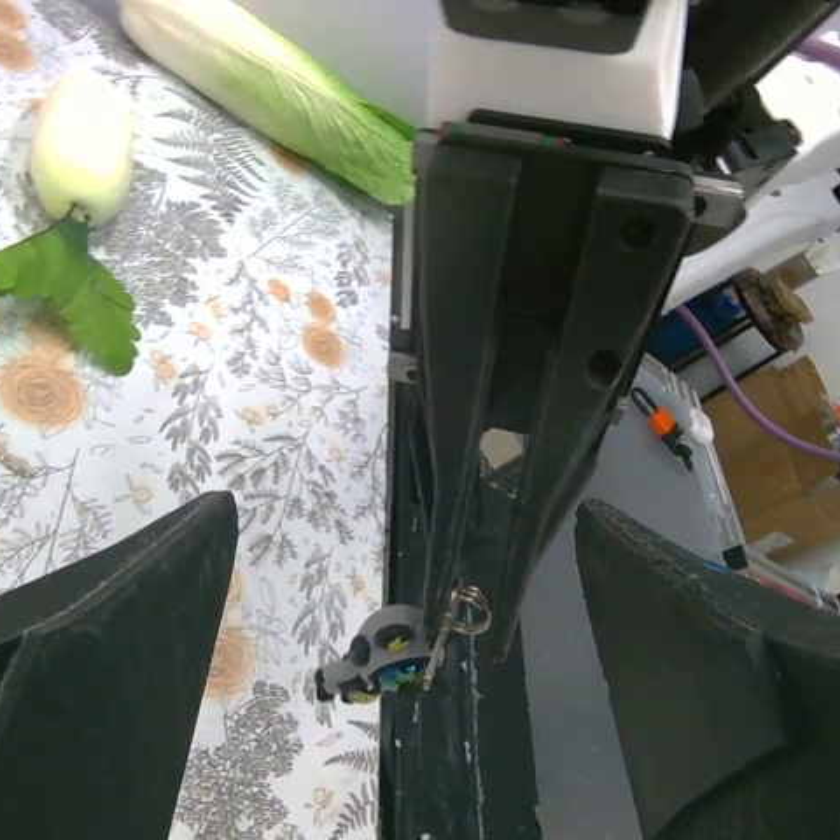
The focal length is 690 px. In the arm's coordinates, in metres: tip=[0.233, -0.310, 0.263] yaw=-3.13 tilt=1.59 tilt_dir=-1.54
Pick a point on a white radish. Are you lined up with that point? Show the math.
White radish: at (83, 132)
Where the gripper would land, going straight down: (60, 759)
Gap right in the image ≈ -0.115 m (as if seen from straight overhead; perspective puts the point's pixel right of the landing spot)
Gap up in the image ≈ 0.321 m
Image right, in the arm's axes = (cos(yaw), sin(yaw)) = (cos(-3.13), sin(-3.13)) = (-1.000, -0.012)
Image up, in the arm's axes = (-sin(yaw), cos(yaw)) = (0.012, -1.000)
Move = gap right × image right + gap up × image up = -0.115 × (-1.000, -0.012) + 0.321 × (0.012, -1.000) = (0.119, -0.320) m
Goal = tip + move = (0.233, -0.310) + (0.119, -0.320) = (0.352, -0.630) m
Length of the move = √(0.119² + (-0.320)²) = 0.341 m
Lined up (within 0.02 m)? 0.341 ≥ 0.02, so no
